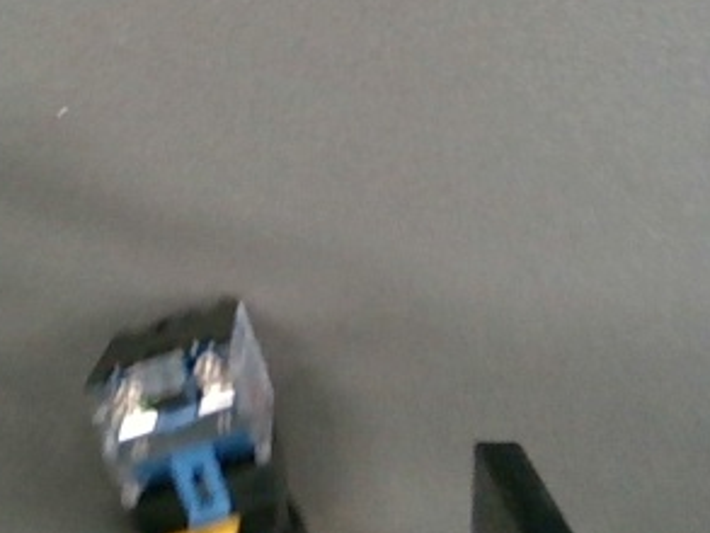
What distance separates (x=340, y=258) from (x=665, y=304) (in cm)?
7.2

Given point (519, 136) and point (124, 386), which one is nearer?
point (124, 386)

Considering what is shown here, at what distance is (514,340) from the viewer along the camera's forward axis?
21.5cm

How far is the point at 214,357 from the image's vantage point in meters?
0.184

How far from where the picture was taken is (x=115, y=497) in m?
0.212

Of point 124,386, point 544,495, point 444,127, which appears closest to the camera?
point 544,495

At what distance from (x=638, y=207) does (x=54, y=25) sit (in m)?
0.131

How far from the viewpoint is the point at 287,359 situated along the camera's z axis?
0.210m

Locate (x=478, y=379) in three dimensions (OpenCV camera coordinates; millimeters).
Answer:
(26, 24, 216)

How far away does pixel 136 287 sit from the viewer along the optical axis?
0.202m

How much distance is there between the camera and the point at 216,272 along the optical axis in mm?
203

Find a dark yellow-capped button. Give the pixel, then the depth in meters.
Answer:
[212, 505], 0.180 meters

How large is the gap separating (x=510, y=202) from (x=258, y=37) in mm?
65

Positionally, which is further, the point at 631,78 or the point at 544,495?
the point at 631,78

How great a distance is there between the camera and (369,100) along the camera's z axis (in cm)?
19.9

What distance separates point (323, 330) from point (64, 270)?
0.190 feet

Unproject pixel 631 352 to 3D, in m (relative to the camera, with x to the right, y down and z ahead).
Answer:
(0.060, 0.018, 0.219)

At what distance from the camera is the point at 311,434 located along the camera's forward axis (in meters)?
0.214
